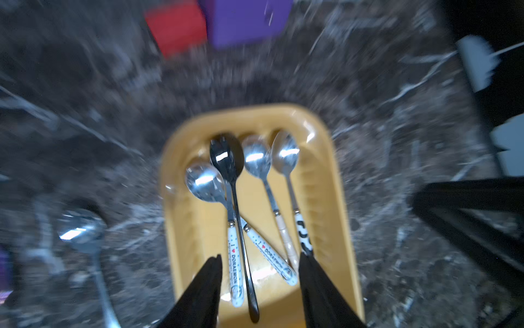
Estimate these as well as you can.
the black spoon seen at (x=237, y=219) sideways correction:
left by 0.9 inches
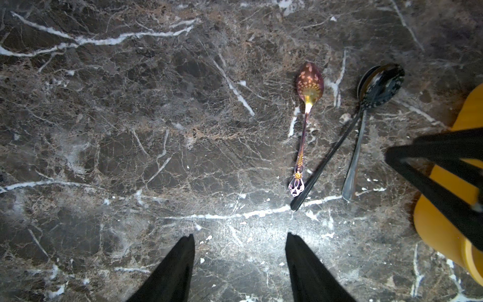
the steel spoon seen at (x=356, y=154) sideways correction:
right by 6.3 inches
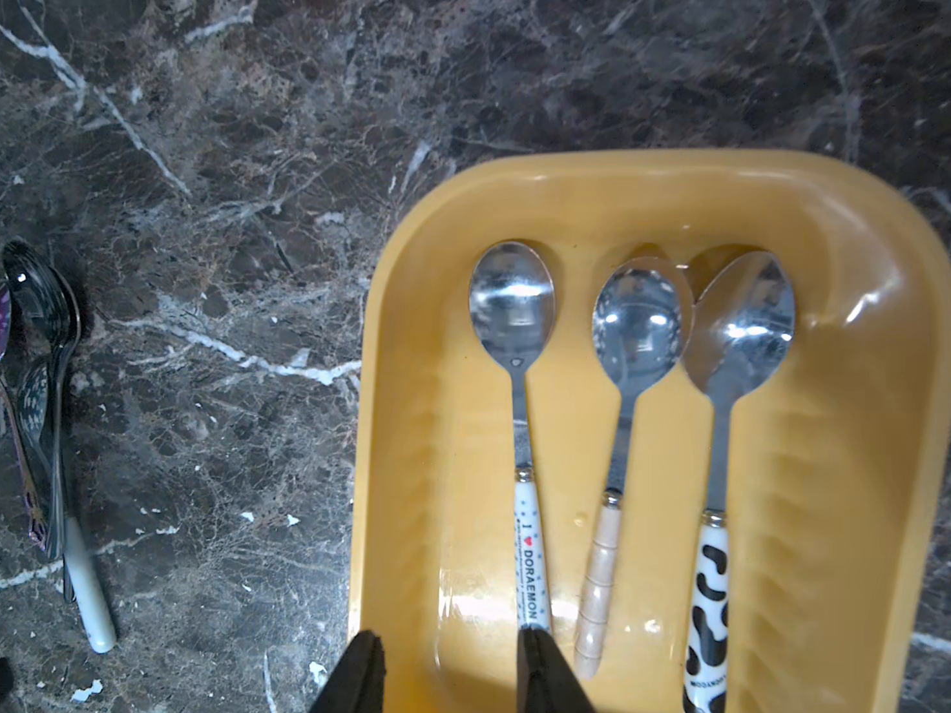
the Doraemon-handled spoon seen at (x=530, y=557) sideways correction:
right by 1.5 inches
